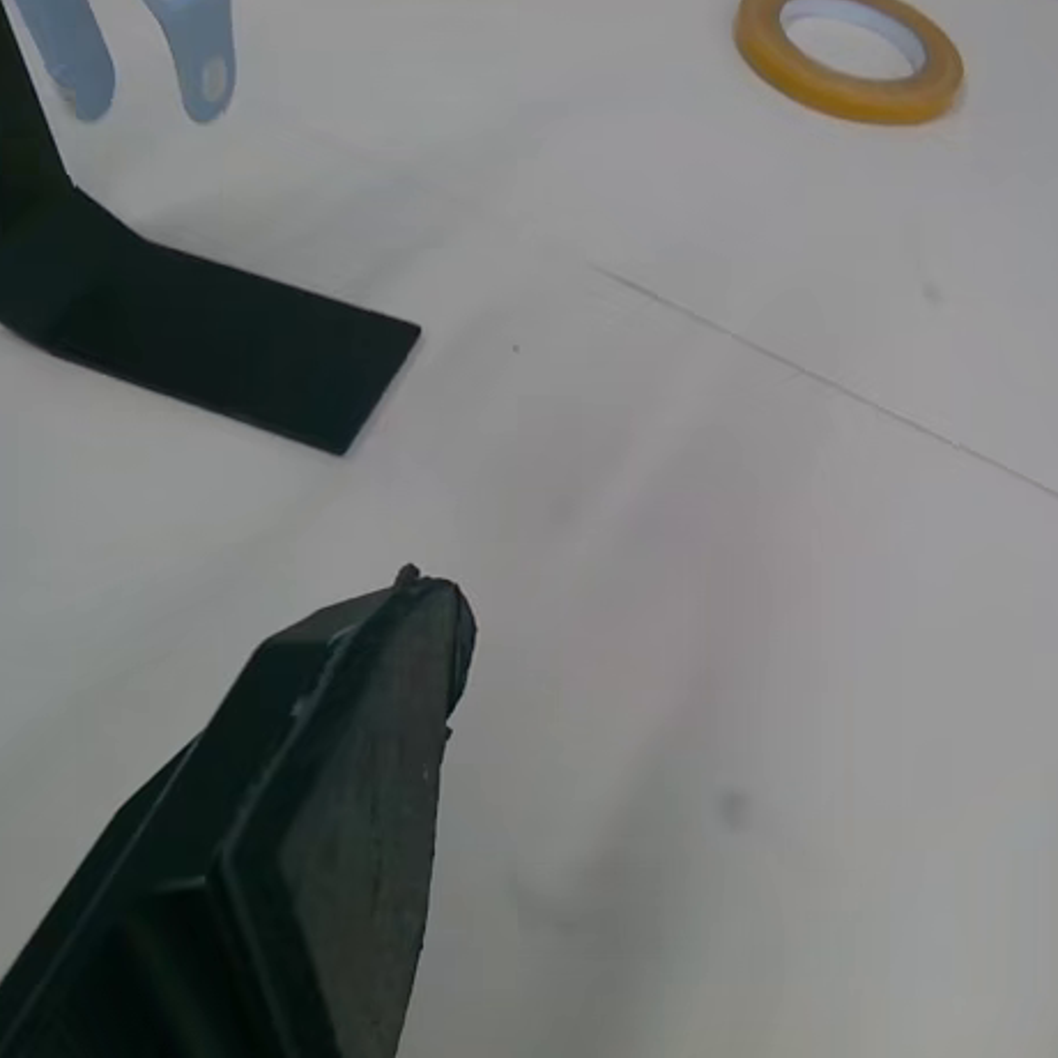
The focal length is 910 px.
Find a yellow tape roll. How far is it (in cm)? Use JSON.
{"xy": [918, 97], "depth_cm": 42.4}
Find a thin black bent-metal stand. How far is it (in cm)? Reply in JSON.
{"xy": [267, 355], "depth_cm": 27.1}
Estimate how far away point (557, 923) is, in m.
0.194
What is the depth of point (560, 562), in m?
0.250
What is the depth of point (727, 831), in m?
0.214
